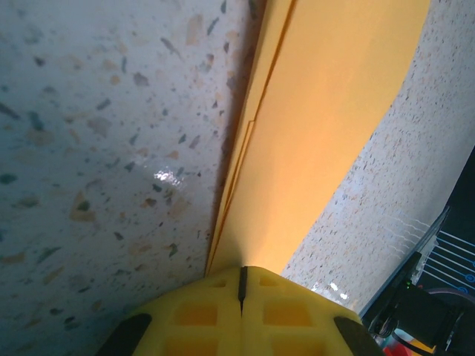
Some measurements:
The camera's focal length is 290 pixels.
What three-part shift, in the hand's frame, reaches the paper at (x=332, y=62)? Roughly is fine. right: 26 millimeters, up: 64 millimeters, forward: 25 millimeters
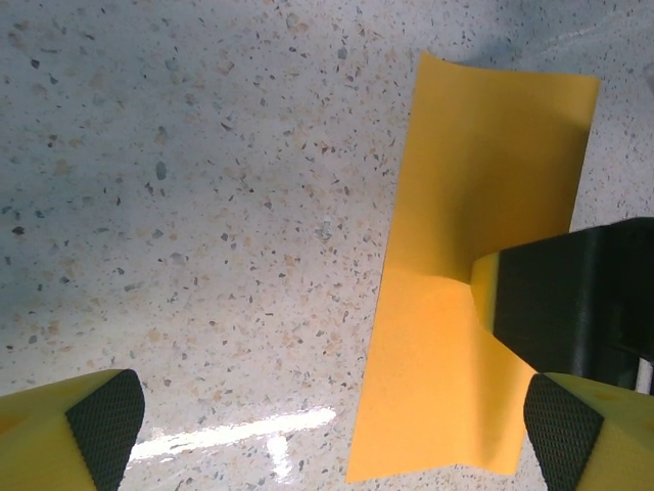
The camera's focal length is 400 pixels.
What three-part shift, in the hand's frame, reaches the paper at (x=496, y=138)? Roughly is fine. right: 82 millimeters, up: 29 millimeters, forward: 138 millimeters
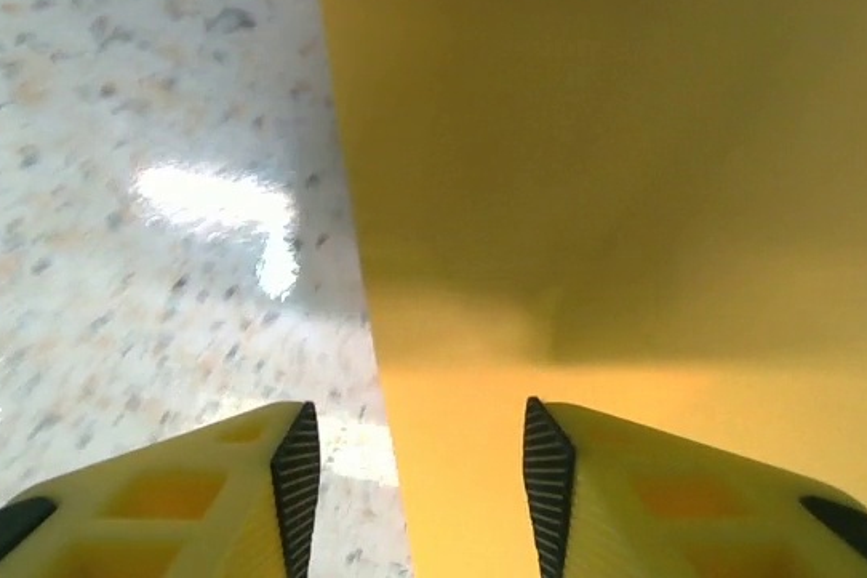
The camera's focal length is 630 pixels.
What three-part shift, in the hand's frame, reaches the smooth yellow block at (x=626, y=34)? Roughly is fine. right: 28 millimeters, up: 54 millimeters, forward: 20 millimeters
